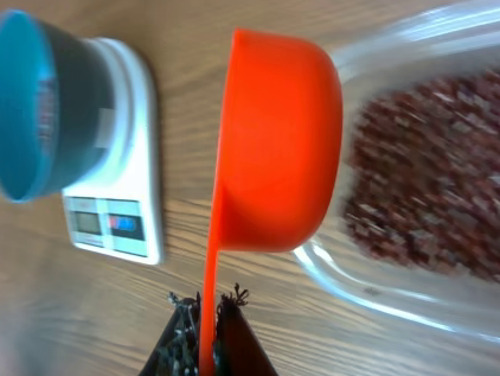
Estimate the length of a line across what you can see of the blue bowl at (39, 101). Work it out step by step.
True size ≈ 13.4 cm
Edge pixels: (46, 24), (46, 193)
Apparent size = 193 - 24 = 169 px
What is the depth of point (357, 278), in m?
0.241
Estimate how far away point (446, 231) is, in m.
0.176
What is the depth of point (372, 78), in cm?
22.9
